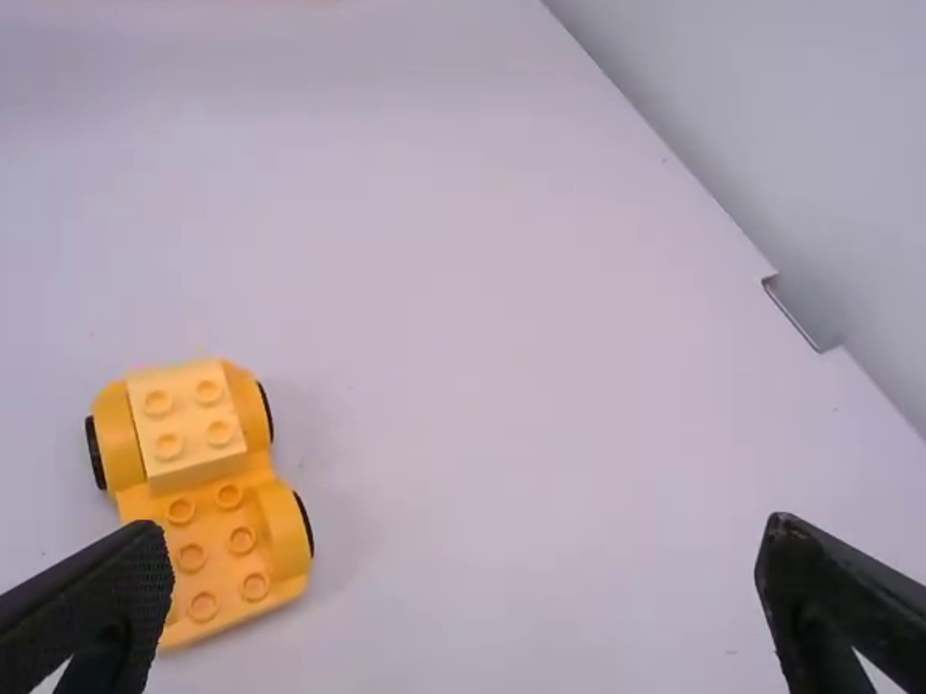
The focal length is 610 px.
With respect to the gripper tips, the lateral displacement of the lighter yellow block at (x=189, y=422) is 0.091 meters left.
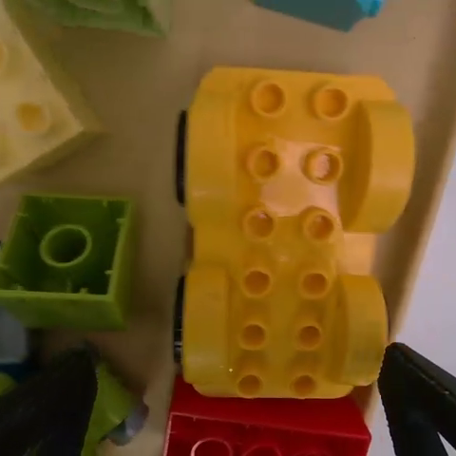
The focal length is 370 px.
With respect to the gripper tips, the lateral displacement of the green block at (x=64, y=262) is 0.050 meters left.
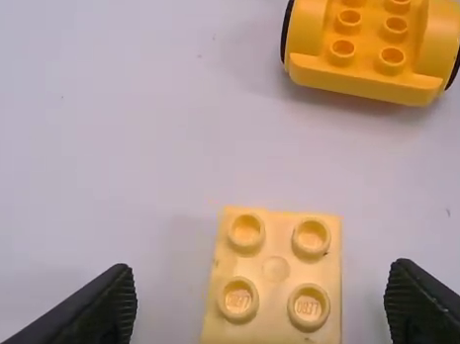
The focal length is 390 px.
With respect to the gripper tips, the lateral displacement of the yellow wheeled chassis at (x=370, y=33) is 0.039 meters right.
